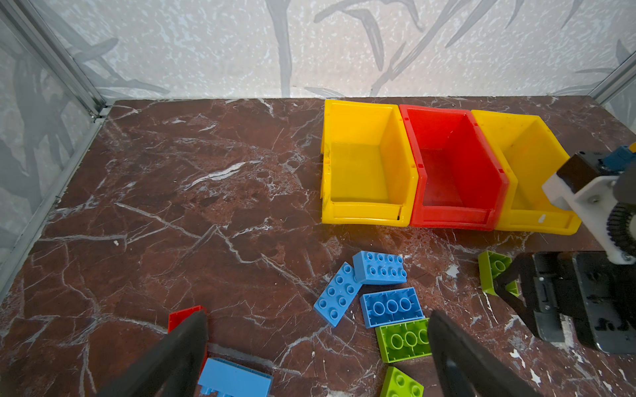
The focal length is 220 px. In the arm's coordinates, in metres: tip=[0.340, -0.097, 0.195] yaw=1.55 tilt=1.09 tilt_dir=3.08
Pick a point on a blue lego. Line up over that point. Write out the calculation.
Blue lego: at (392, 306)
Spot straight below the gripper: (302, 352)
Offset right in the image ≈ 0.103 m
Offset up in the image ≈ 0.040 m
Image right, in the arm's axes = (cos(yaw), sin(yaw)) = (cos(1.55), sin(1.55)) = (0.021, 1.000)
Image up, in the arm's axes = (-sin(yaw), cos(yaw)) = (-1.000, 0.021)
Move = offset right × image right + offset up × image up = 0.103 × (0.021, 1.000) + 0.040 × (-1.000, 0.021) = (-0.038, 0.104) m
Goal = tip + move = (0.340, -0.097) + (-0.038, 0.104) = (0.302, 0.007) m
Distance to move = √((-0.038)² + 0.104²) = 0.111 m
Lined up before the move (within 0.02 m)? 0.111 ≥ 0.02, so no
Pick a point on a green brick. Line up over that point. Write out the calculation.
Green brick: at (402, 339)
Spot straight below the gripper: (302, 352)
Offset right in the image ≈ 0.107 m
Offset up in the image ≈ 0.008 m
Image right, in the arm's axes = (cos(yaw), sin(yaw)) = (cos(1.55), sin(1.55)) = (0.021, 1.000)
Image up, in the arm's axes = (-sin(yaw), cos(yaw)) = (-1.000, 0.021)
Move = offset right × image right + offset up × image up = 0.107 × (0.021, 1.000) + 0.008 × (-1.000, 0.021) = (-0.006, 0.107) m
Goal = tip + move = (0.340, -0.097) + (-0.006, 0.107) = (0.334, 0.010) m
Distance to move = √((-0.006)² + 0.107²) = 0.107 m
Lined up before the move (within 0.02 m)? 0.107 ≥ 0.02, so no
